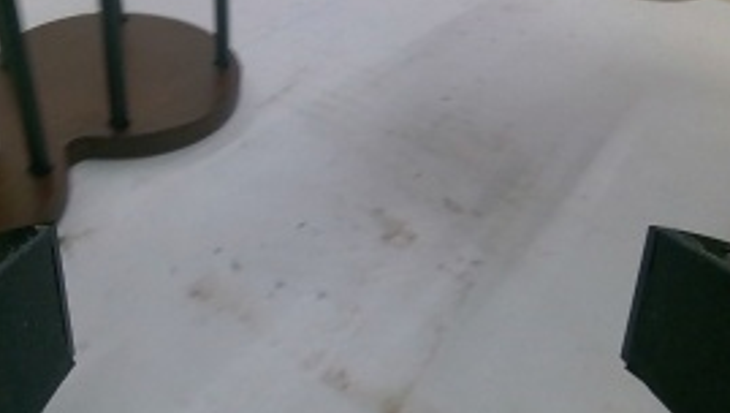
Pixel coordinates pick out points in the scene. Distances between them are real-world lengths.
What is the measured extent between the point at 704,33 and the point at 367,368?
15.45 inches

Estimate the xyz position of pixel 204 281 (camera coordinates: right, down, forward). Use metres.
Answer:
(-0.052, 0.024, 0.185)

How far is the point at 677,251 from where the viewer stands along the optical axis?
9.3 cm

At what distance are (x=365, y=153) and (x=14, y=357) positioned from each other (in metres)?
0.194

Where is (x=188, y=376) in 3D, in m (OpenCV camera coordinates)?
(-0.049, 0.047, 0.158)

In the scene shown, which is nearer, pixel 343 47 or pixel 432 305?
pixel 432 305

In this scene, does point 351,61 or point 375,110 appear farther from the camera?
point 351,61

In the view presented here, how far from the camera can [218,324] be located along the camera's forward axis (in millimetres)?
173

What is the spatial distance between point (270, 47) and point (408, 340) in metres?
0.190

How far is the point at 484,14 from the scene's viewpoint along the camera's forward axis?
1.298ft

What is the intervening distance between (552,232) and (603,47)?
20.1 cm

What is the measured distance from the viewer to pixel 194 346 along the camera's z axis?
0.166 metres

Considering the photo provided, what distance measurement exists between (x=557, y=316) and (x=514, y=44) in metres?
0.213

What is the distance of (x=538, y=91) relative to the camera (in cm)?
32.8

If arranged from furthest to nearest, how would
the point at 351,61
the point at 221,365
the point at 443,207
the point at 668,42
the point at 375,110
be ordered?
the point at 668,42 → the point at 351,61 → the point at 375,110 → the point at 443,207 → the point at 221,365

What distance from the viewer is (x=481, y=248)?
22.4 centimetres

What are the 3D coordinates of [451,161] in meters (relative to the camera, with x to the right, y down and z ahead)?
(0.037, -0.019, 0.263)

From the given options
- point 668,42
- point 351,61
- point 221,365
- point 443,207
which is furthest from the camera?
point 668,42

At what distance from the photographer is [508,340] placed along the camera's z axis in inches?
7.56

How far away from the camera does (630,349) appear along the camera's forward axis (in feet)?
0.335

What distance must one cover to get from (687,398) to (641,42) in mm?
371

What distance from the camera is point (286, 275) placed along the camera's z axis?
7.63 inches

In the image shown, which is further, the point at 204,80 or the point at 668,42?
the point at 668,42
